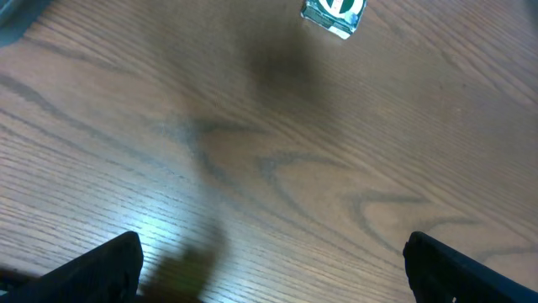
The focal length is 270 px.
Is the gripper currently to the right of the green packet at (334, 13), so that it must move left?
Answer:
no
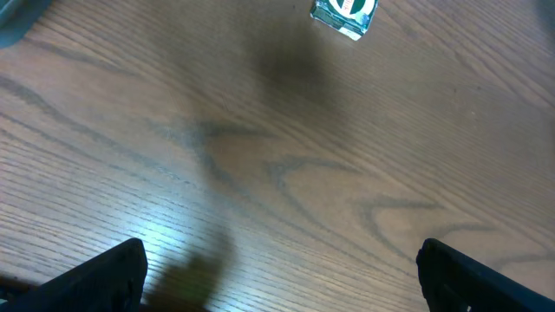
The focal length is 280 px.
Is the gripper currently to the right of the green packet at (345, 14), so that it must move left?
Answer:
no
